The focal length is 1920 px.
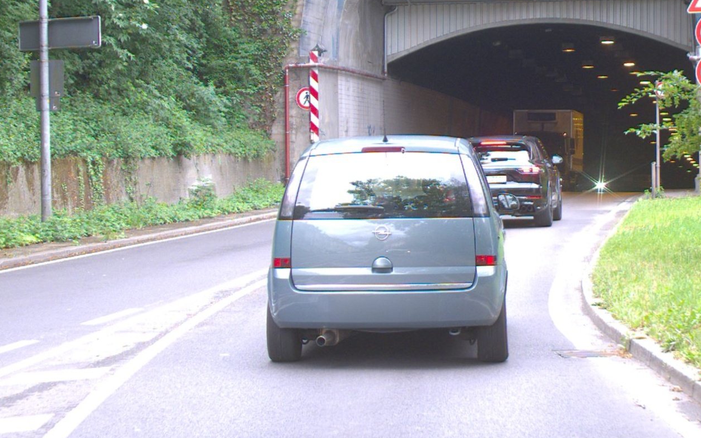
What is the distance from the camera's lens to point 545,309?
17939 millimetres

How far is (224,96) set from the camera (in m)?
48.0

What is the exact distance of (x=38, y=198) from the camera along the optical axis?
31.4 m

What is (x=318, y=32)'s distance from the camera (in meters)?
51.7

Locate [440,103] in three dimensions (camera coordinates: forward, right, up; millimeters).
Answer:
(68201, 3224, 4076)

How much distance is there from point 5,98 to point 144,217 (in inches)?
130

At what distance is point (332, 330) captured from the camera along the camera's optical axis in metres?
12.4

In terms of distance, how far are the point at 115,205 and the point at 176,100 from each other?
24.7 feet

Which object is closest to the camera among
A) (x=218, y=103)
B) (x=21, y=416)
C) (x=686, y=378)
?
(x=21, y=416)

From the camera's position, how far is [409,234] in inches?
487

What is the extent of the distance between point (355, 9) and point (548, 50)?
68.8ft

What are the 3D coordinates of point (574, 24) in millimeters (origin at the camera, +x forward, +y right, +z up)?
(62021, 7278, 6286)

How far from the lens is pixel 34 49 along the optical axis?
35085 mm

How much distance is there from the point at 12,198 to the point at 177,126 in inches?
421

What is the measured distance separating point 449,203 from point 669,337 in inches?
90.5

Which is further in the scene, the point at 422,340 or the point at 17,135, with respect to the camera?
the point at 17,135

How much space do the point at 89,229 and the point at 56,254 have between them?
3.82 m

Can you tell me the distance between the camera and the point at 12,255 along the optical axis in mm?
25497

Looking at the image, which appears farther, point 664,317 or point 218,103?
point 218,103

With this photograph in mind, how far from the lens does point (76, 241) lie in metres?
28.5

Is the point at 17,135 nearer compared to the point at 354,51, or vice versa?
the point at 17,135

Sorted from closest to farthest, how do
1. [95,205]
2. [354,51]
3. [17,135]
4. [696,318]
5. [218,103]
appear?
[696,318]
[17,135]
[95,205]
[218,103]
[354,51]

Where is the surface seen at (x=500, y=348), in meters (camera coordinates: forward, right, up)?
(12.65, 0.99, -0.85)
